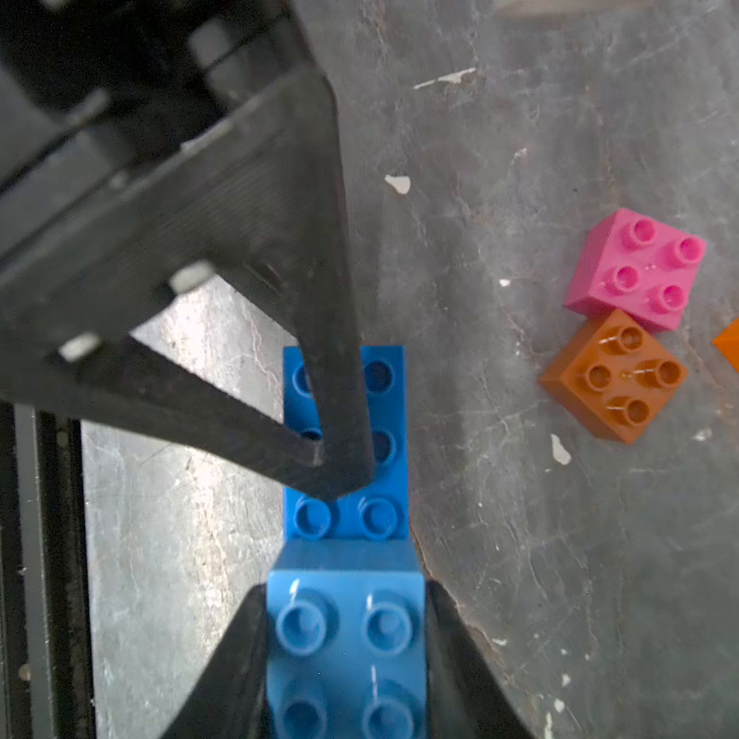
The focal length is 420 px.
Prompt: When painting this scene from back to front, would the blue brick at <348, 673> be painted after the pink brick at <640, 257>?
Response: Yes.

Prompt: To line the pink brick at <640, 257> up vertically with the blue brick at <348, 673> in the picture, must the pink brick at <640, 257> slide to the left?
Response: Yes.

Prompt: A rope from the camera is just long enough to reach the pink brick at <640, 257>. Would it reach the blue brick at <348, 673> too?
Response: Yes.

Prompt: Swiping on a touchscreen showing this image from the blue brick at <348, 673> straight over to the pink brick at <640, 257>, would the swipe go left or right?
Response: Right.

